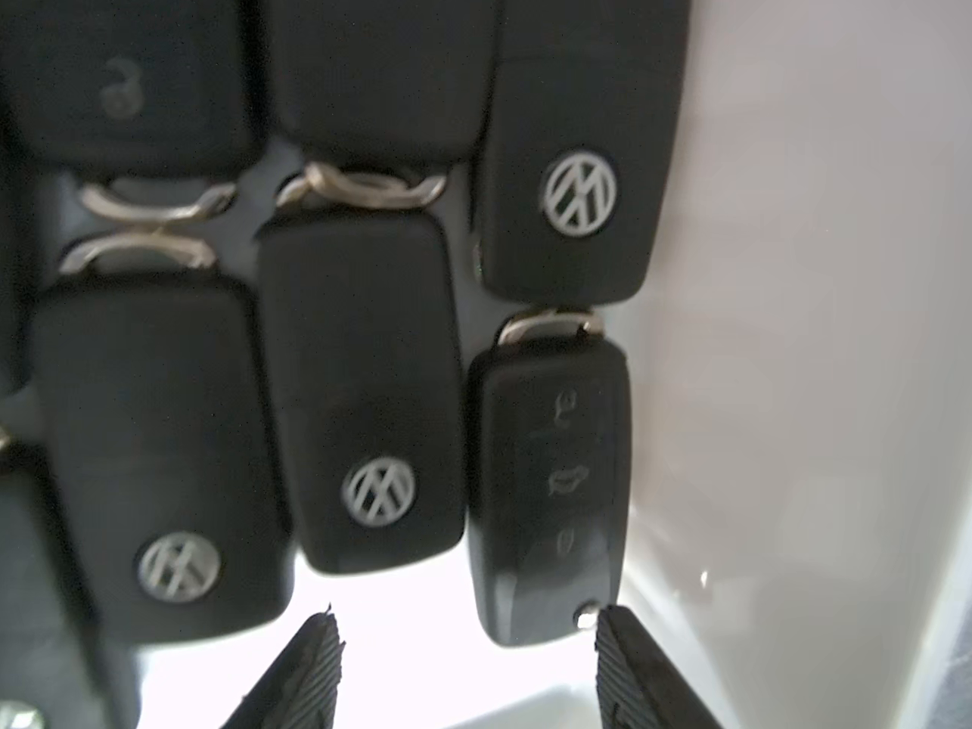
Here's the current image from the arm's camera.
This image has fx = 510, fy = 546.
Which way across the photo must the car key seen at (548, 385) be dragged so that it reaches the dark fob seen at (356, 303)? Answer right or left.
left

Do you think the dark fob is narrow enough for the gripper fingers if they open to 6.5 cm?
yes

